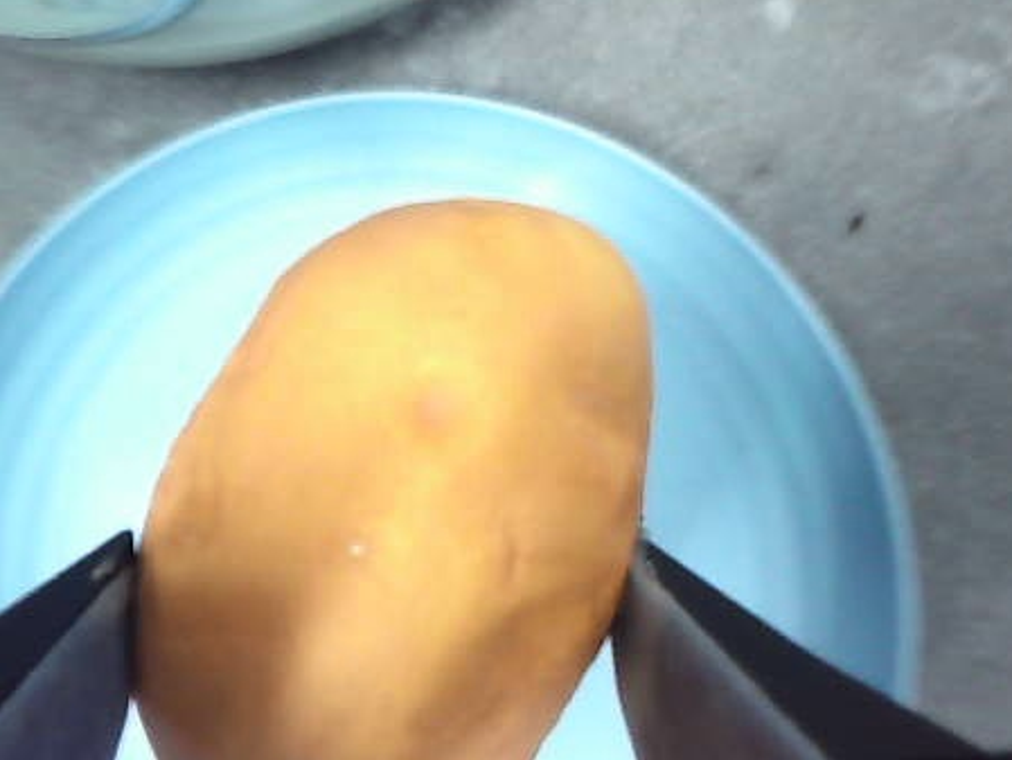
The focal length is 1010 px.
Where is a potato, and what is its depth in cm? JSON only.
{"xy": [391, 533], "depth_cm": 9.9}
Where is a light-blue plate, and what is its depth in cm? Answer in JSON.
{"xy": [59, 393], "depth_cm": 22.9}
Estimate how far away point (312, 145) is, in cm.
22.8
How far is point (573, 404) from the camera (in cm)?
11.2
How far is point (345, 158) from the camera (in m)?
0.23
